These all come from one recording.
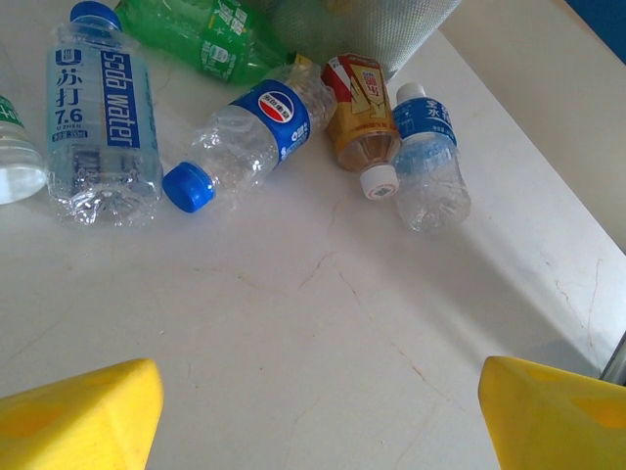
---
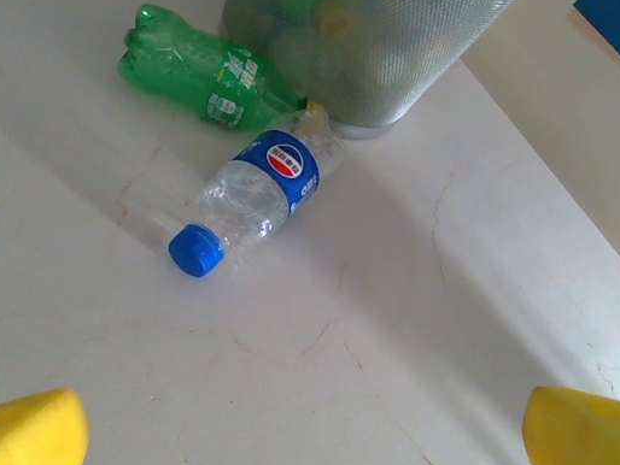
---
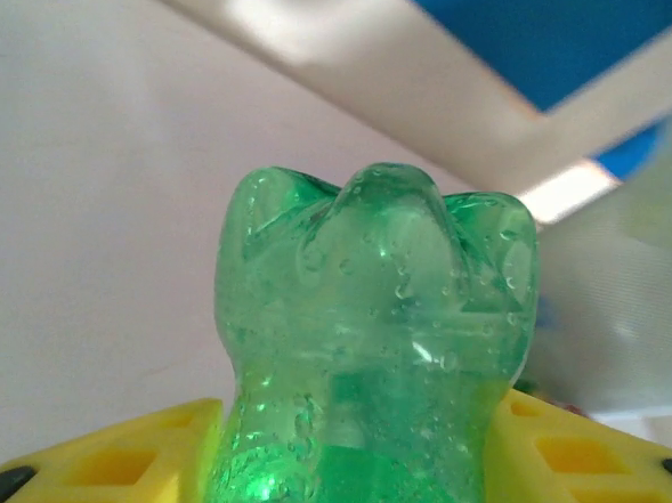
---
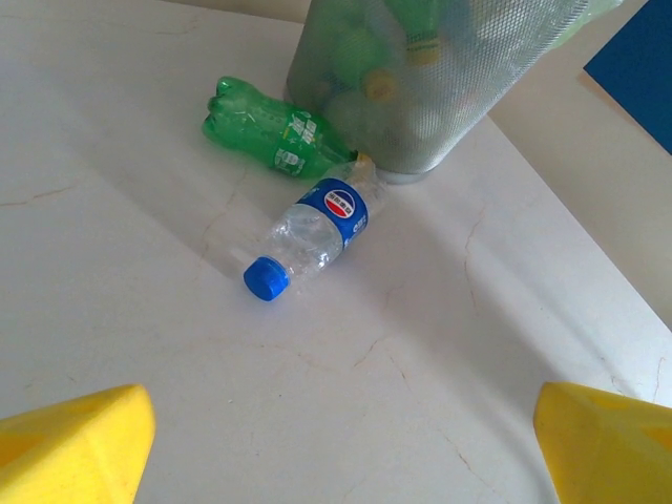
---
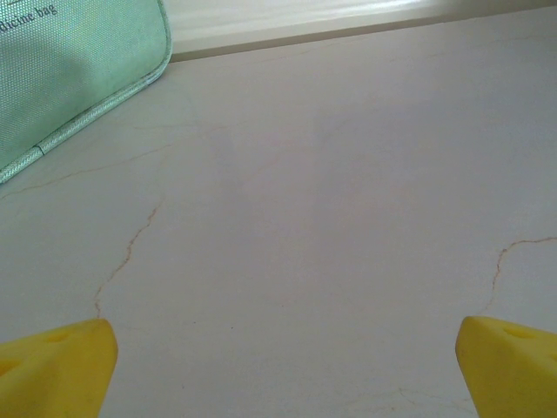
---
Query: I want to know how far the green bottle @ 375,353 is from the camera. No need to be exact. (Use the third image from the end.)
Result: 70 millimeters
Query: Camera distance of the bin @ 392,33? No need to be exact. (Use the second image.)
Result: 364 millimeters
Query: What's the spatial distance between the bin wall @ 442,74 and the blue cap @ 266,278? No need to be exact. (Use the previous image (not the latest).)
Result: 234 millimeters
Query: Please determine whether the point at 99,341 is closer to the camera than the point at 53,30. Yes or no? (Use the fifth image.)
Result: Yes
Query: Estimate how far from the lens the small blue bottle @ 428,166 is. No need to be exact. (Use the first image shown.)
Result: 337 millimeters
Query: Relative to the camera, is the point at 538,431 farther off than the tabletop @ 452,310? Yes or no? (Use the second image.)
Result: No
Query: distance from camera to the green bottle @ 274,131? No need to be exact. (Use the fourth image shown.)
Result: 368 millimeters
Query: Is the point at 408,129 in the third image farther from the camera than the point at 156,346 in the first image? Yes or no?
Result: Yes
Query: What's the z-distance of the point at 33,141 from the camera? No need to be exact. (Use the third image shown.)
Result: 272 millimeters
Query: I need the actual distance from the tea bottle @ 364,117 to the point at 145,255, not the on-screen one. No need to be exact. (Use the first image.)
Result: 202 millimeters
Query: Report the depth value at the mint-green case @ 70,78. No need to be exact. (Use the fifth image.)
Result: 273 millimeters
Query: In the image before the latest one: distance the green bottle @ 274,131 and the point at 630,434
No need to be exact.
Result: 347 millimeters
